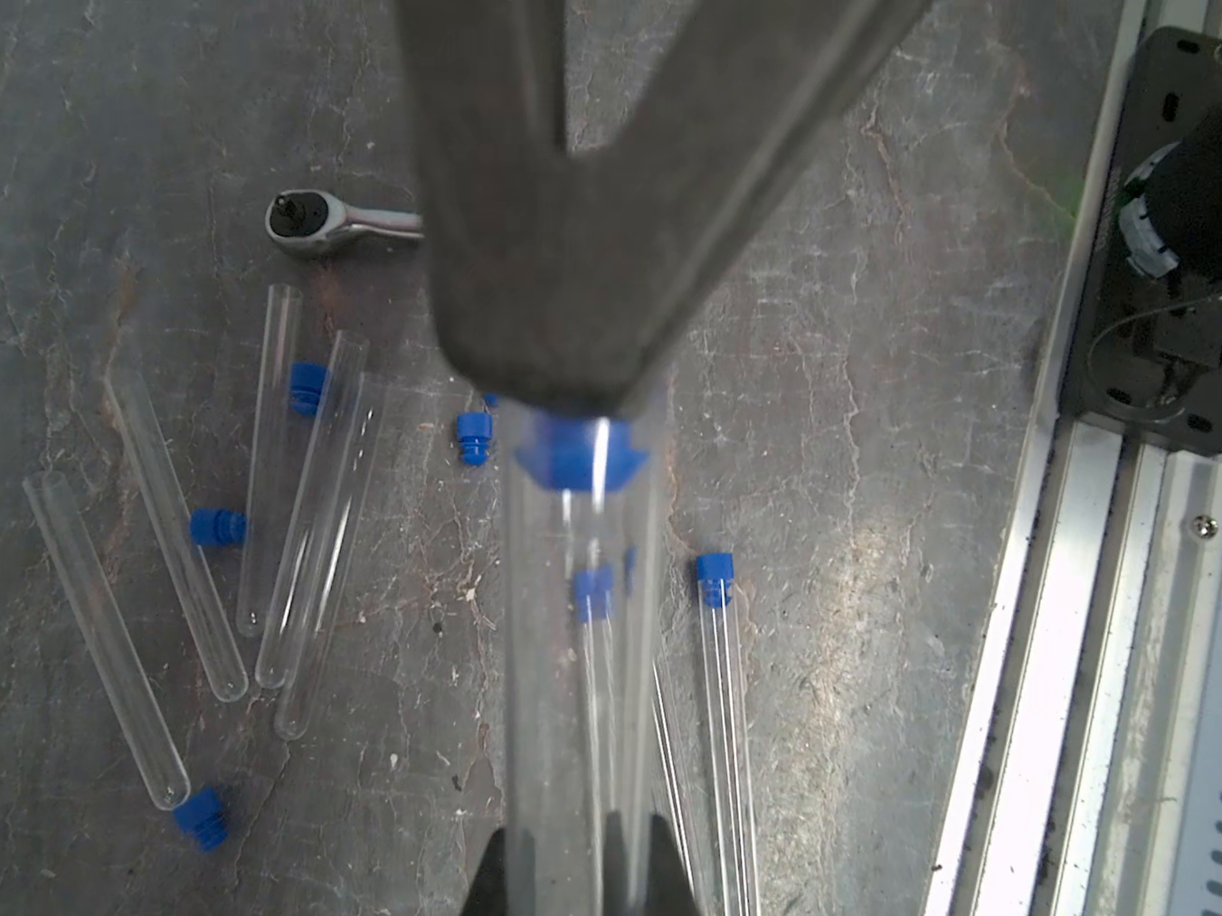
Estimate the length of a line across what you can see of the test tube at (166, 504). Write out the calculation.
Actual size ≈ 15.9 cm
Edge pixels: (118, 368), (235, 699)
Apparent size = √((235 - 118)² + (699 - 368)²) = 351 px
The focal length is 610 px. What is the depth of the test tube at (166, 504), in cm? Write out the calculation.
Depth = focal length × actual size / apparent size = 610 × 15.9 / 351 = 27.6 cm
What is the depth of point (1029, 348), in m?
0.279
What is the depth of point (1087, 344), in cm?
27.0
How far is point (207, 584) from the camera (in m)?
0.265
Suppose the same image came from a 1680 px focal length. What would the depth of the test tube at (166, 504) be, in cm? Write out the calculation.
Depth = focal length × actual size / apparent size = 1680 × 15.9 / 351 = 76.1 cm
